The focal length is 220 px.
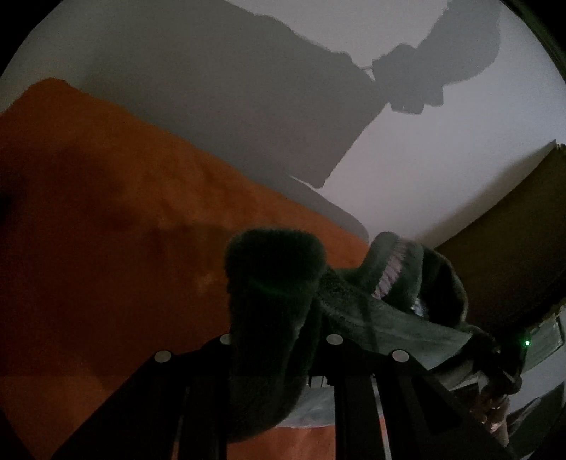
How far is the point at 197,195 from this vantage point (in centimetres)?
46.8

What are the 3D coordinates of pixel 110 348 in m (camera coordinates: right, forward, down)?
(-0.255, 0.217, 0.164)

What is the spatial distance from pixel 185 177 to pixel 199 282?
9.96 inches

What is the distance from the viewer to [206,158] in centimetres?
53.8

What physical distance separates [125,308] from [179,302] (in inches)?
3.94

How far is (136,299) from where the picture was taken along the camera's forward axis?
0.938 feet

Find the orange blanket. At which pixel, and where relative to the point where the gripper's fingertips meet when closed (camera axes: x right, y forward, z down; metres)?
(106, 230), offset (-0.316, 0.167, -0.050)

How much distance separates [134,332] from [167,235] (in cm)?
19.3

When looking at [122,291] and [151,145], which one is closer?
[122,291]

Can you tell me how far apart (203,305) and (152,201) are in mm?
231

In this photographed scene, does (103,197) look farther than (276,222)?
No

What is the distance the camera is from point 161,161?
43.5 centimetres

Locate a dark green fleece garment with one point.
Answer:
(353, 301)

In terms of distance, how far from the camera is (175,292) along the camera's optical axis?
1.116 ft

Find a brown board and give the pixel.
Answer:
(501, 240)

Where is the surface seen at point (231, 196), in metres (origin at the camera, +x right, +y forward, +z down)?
(-0.128, 0.540, -0.107)

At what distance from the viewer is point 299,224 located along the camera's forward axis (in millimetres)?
655

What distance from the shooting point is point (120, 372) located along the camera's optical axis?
205 millimetres

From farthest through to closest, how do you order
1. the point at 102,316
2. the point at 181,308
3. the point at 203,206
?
the point at 203,206
the point at 181,308
the point at 102,316

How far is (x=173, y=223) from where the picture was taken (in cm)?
39.8
